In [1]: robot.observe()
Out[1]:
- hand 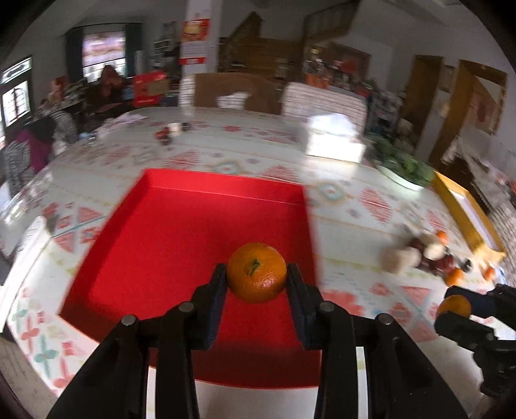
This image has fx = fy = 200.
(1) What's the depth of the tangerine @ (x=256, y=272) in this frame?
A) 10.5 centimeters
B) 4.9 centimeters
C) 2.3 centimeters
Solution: A
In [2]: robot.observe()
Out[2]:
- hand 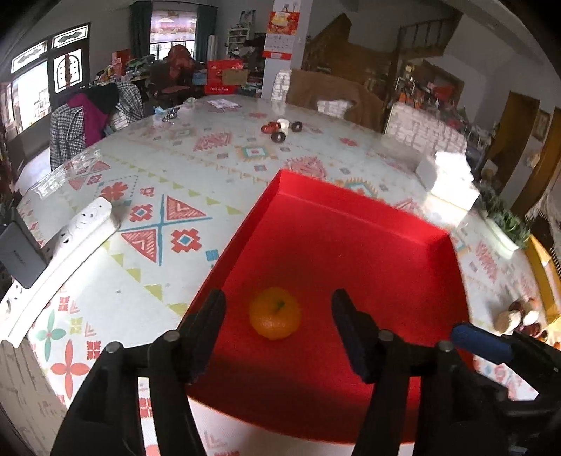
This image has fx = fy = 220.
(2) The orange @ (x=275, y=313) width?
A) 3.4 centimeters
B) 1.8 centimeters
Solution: A
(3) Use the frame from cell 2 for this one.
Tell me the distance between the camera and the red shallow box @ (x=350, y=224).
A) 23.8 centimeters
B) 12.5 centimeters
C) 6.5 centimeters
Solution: A
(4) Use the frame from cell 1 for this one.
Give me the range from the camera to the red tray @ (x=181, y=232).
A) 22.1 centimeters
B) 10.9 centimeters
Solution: A
